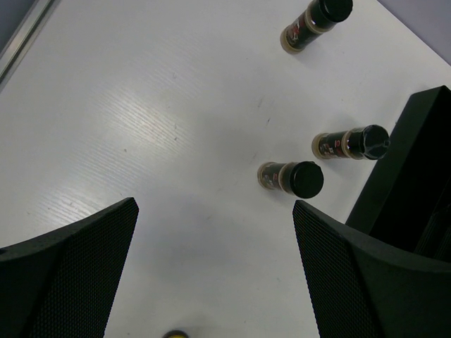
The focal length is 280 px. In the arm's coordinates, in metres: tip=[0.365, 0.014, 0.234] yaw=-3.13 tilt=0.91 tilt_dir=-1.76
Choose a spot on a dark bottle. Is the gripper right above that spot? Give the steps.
Dark bottle: pixel (301, 179)
Spot straight below the gripper: (179, 185)
Error right in the picture ≈ 0.119 m
Error up in the picture ≈ 0.010 m
Picture right, in the arm's axes = (cos(yaw), sin(yaw)) = (cos(-3.13), sin(-3.13)) = (-1.000, -0.012)
Picture up, in the arm's axes = (-sin(yaw), cos(yaw)) = (0.012, -1.000)
Move = error right · picture right + error up · picture up = 0.119 · (-1.000, -0.012) + 0.010 · (0.012, -1.000) = (-0.119, -0.011) m
New position = tip + move = (0.365, 0.014) + (-0.119, -0.011) = (0.246, 0.003) m
Length of the move = √((-0.119)² + (-0.011)²) = 0.120 m
Lined up (within 0.02 m)? 0.120 ≥ 0.02, so no
